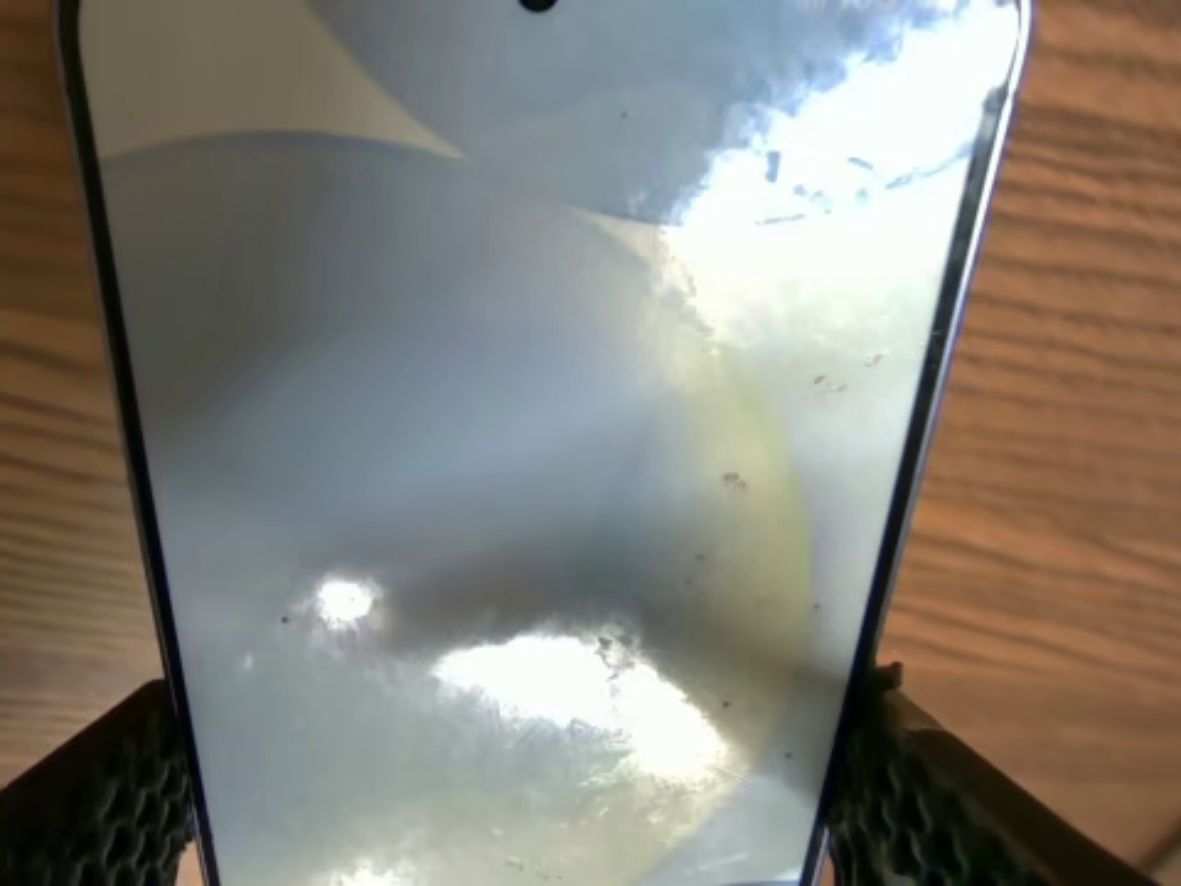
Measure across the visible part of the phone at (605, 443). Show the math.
Actual size ≈ 7.4 cm
Edge pixels: (126, 443), (923, 443)
Size in pixels = 923 − 126 = 797 px
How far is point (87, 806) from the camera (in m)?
0.08
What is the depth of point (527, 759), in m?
0.09
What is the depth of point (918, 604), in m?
0.22
